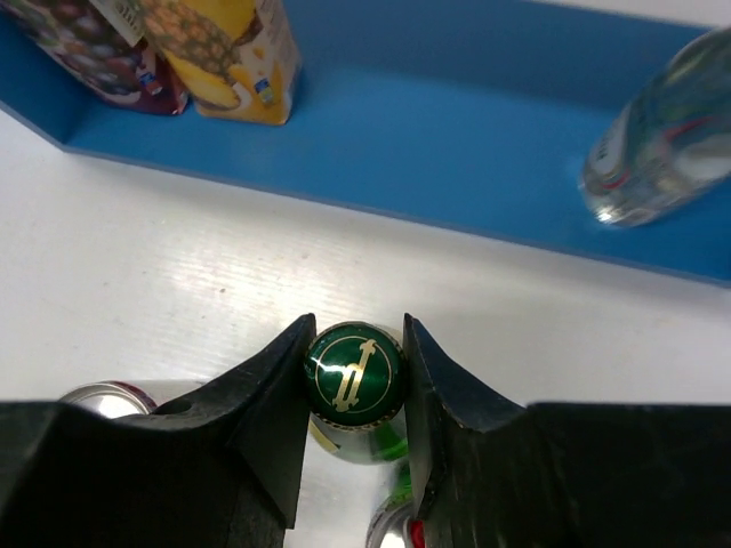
How far into the scene is the surface at (619,304), counting from the camera? Answer in a sentence.
=> The surface at (619,304) has a depth from the camera of 30.5cm.
Estimate depth: the surface at (366,74). Answer in a sentence.
=> The distance between the camera and the surface at (366,74) comes out to 34.1cm.
The surface at (50,74) is how far from the camera? Answer in a sentence.
=> The camera is separated from the surface at (50,74) by 31.1cm.
Find the depth of the surface at (314,305). Answer in a sentence.
=> The camera depth at the surface at (314,305) is 31.4cm.
Between the surface at (314,305) and the surface at (50,74), what's the distance? Answer in a sentence.
=> distance from the surface at (314,305) to the surface at (50,74) is roughly 24.6cm
